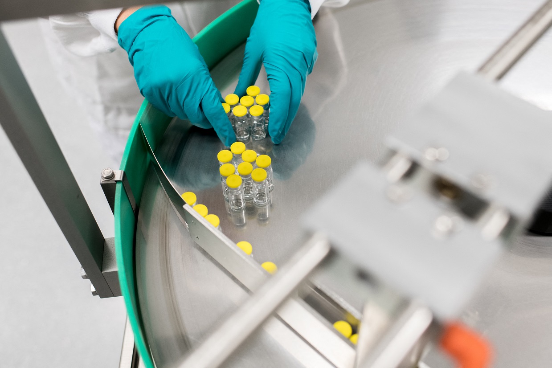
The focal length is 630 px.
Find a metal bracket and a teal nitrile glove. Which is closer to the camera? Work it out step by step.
Metal bracket: at (111, 187), depth ≈ 61.4 cm
Teal nitrile glove: at (173, 71), depth ≈ 71.5 cm
Depths: 61.4 < 71.5
Closer: metal bracket
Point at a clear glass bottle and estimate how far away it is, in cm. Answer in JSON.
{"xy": [267, 168], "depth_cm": 69.5}
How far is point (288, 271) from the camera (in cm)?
39.6
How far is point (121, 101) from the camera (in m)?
0.962
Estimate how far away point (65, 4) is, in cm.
41.7
